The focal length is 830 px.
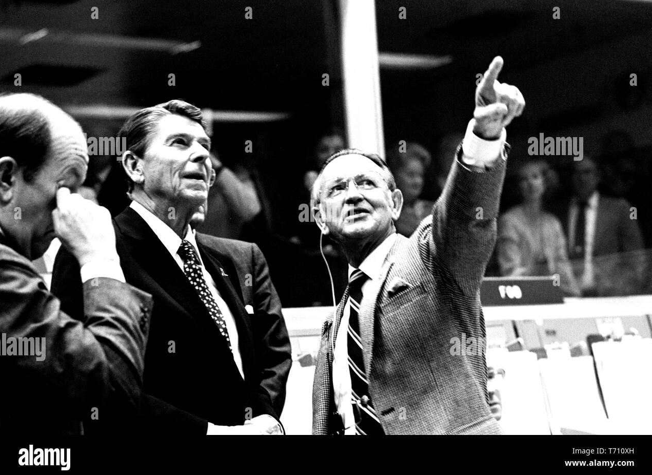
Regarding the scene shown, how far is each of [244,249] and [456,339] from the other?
2.30ft

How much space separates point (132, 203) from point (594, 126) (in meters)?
4.61

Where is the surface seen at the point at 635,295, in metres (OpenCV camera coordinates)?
(1.86, 0.35, 4.99)

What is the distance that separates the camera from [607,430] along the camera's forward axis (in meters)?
2.37

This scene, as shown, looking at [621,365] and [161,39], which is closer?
[621,365]

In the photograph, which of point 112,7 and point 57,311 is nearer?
point 57,311

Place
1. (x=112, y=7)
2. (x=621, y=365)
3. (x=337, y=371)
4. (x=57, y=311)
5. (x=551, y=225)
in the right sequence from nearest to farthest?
1. (x=57, y=311)
2. (x=337, y=371)
3. (x=621, y=365)
4. (x=112, y=7)
5. (x=551, y=225)

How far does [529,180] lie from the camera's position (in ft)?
20.3

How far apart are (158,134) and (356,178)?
0.49m

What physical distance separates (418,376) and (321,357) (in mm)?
295

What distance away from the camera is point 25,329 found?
1.33m

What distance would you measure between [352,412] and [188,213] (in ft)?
2.00

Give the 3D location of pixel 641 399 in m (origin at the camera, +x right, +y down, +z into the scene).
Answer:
(1.20, 0.62, 3.16)

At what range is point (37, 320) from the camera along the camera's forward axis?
52.7 inches

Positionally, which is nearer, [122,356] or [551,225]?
[122,356]

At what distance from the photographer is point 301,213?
3.93m

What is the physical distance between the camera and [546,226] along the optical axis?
16.6 ft

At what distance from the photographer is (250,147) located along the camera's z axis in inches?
165

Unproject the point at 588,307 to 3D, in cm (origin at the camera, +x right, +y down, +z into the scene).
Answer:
(121, 32, 383)

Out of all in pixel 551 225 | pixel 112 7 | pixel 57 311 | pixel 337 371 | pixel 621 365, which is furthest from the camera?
pixel 551 225

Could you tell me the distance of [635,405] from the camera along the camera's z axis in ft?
10.3

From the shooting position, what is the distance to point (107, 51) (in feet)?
13.2

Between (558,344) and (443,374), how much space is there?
69.1 inches
